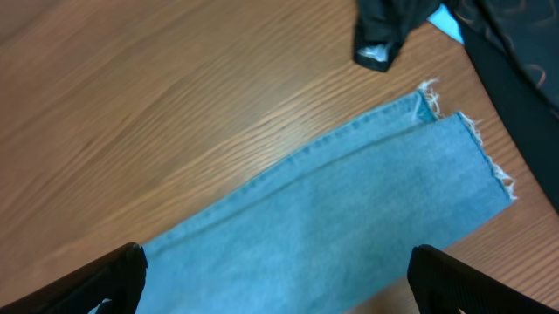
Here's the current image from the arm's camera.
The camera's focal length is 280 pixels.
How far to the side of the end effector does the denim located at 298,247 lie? Right by 2.6 cm.
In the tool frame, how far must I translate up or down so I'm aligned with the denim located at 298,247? Down by 18.8 cm.
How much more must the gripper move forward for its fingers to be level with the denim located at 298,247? 21.2 cm.
